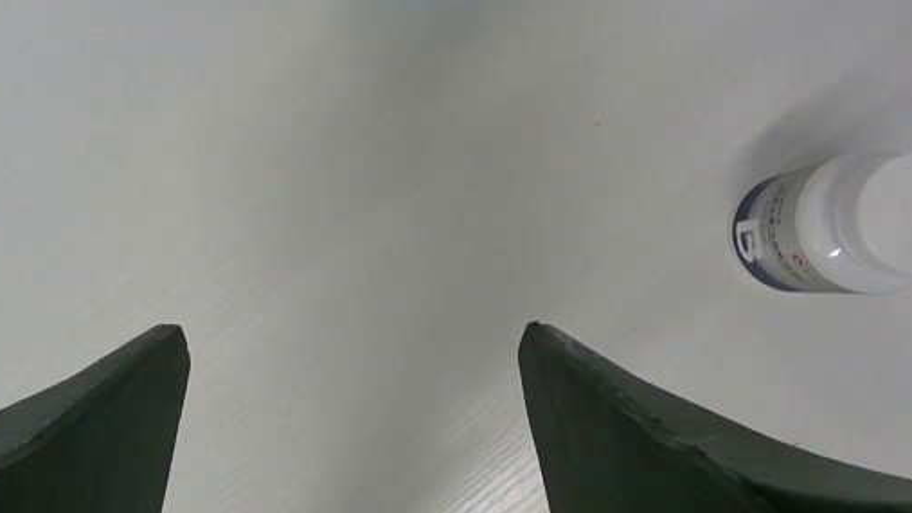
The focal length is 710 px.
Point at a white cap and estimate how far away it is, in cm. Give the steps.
Location: (891, 209)
Endpoints: (891, 159), (891, 267)
Apparent size = 267 - 159 = 108 px
Real size: about 3.4 cm
Depth = focal length * real size / apparent size = 710 * 3.4 / 108 = 22.4 cm
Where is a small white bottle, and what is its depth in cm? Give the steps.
Location: (839, 224)
Endpoints: (828, 162), (828, 290)
Apparent size = 290 - 162 = 128 px
Real size: about 4.4 cm
Depth = focal length * real size / apparent size = 710 * 4.4 / 128 = 24.4 cm
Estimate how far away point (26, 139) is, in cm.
34.9
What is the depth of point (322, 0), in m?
0.332
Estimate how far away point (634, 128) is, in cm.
31.2
